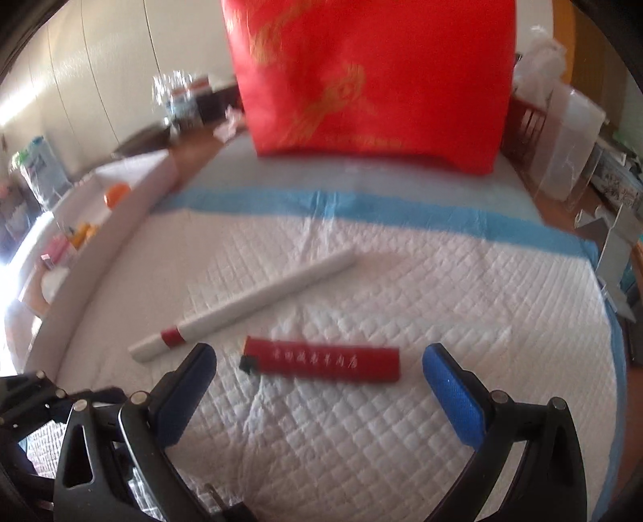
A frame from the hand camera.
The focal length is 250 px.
(1) Which lies at a shorter distance from the camera: the point at <192, 293> or the point at <404, 189>?
A) the point at <192, 293>
B) the point at <404, 189>
Solution: A
(2) Checking: how far is the point at <158, 343> from my camera right now?
A) 11.9 centimeters
B) 6.3 centimeters
C) 22.7 centimeters
Solution: A
(3) Looking at this photo, what's the depth of the point at <369, 282>?
A) 14.5 centimeters
B) 26.0 centimeters
Solution: A
(4) what is distance between the point at <420, 338> and the point at <386, 154>
A) 13.8 centimeters
B) 19.8 centimeters
Solution: B
(5) Checking: how far is the point at <492, 381> from my camera right now?
A) 30.2 centimeters
B) 5.6 centimeters
C) 17.2 centimeters
D) 9.8 centimeters
Solution: D
(6) The point at <420, 338> is how far from the camera?
A) 23.6 centimeters
B) 46.2 centimeters
C) 90.4 centimeters
D) 12.1 centimeters
Solution: D
